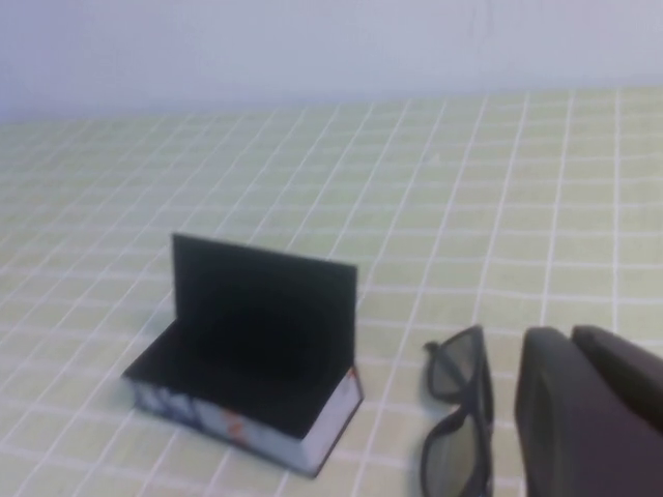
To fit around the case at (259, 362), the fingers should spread 15.4 centimeters.
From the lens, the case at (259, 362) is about 44.9 centimeters away.
